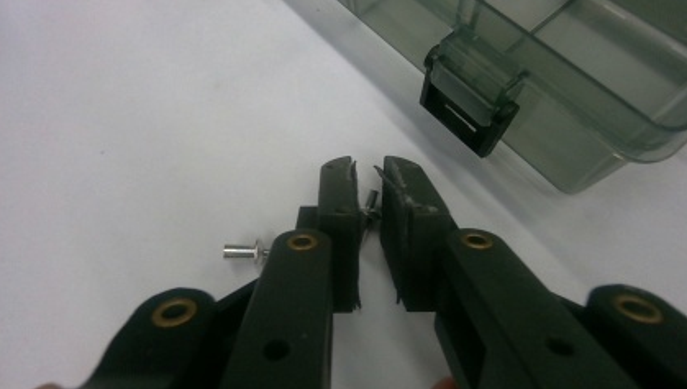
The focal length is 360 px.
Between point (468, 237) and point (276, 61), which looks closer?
point (468, 237)

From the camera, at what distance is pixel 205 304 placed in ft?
0.202

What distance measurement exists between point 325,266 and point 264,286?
12mm

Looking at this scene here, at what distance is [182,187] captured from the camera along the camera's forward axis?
123 millimetres

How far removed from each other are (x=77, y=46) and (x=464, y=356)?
184 mm

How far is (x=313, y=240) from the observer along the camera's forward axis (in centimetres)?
7.5

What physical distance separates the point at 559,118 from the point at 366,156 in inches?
2.13

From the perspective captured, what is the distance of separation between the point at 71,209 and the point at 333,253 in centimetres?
10.8

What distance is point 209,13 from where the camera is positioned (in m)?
0.143

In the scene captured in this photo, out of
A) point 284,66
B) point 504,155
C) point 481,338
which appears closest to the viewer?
point 481,338

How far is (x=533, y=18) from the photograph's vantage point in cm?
11.8

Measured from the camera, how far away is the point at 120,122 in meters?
0.135

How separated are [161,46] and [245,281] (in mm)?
102

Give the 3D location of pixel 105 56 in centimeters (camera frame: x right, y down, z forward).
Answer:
(-9.8, -5.7, 14.5)

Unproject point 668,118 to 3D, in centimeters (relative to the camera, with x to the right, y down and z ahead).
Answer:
(9.6, -2.2, 10.5)

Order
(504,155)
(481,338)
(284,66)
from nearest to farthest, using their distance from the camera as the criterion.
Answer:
(481,338) < (504,155) < (284,66)

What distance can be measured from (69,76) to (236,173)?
0.297 feet

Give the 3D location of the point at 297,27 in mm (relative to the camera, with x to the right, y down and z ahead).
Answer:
(-17, -63, 134)

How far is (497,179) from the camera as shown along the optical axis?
0.349 feet

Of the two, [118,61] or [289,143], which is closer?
[289,143]

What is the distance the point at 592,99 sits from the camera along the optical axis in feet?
0.227

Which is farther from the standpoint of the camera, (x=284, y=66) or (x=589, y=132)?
(x=284, y=66)

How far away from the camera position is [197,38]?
141 millimetres
